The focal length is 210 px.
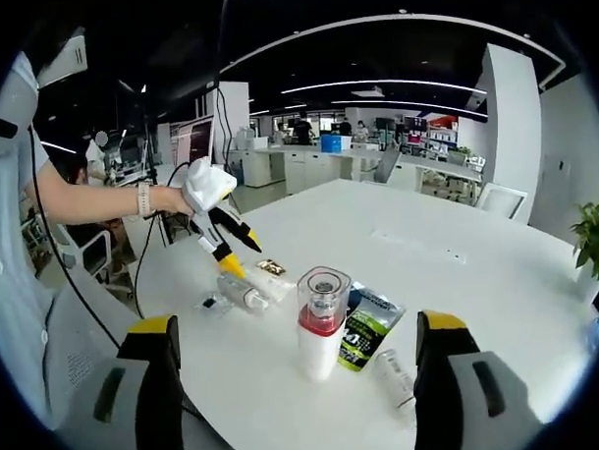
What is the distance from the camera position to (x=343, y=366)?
23.0 centimetres

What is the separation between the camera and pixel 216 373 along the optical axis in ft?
0.709

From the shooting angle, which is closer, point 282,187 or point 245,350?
point 245,350

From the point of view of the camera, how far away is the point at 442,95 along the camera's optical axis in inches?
143.10

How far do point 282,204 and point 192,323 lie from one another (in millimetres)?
604

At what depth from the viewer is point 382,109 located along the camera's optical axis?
4.645m

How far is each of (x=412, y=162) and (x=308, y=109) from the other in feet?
12.798

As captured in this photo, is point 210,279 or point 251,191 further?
point 251,191

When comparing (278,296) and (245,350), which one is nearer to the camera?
(245,350)

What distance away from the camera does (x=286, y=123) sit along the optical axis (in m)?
5.028

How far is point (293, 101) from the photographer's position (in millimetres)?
4896

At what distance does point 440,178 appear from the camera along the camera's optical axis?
3661 mm

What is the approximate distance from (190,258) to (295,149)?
302.2 cm

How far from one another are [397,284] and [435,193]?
403.2 centimetres

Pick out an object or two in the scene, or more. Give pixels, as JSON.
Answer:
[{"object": "round white table", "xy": [496, 273]}]

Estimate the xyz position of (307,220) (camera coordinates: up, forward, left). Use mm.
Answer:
(15, 682, -27)

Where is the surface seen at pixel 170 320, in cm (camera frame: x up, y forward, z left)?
(-4.8, 8.1, 6.5)

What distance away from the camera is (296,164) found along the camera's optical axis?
313.9 cm
